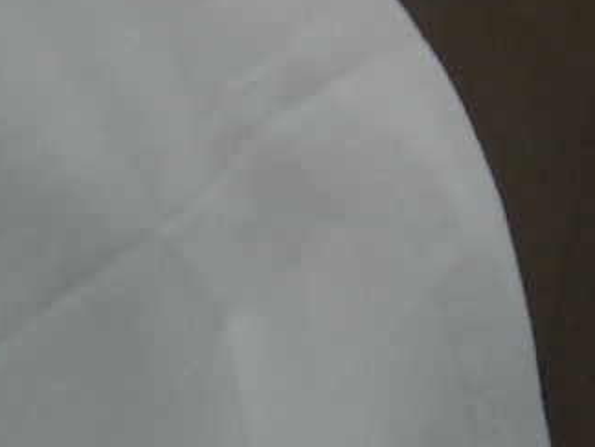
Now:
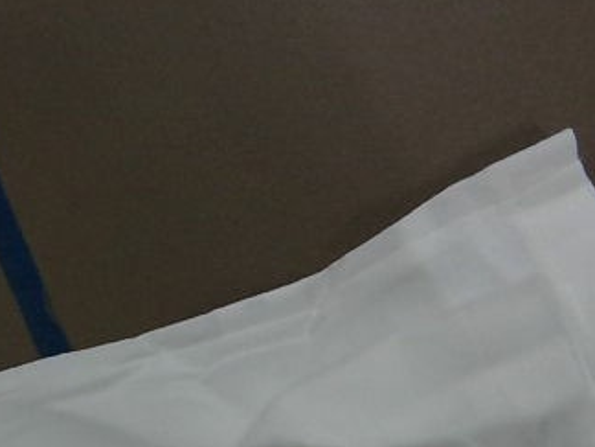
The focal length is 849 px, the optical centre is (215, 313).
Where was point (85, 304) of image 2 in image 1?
out of view
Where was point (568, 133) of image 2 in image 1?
out of view
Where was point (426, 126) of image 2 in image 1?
out of view
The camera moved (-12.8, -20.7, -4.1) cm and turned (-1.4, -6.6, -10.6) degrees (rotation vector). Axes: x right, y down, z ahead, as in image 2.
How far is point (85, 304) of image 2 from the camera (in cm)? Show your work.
Match in image 1: out of view, so can't triangulate
Depth by eye ≈ 24.8 cm
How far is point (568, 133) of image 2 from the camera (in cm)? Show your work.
Match in image 1: out of view, so can't triangulate
Depth by eye ≈ 22.7 cm
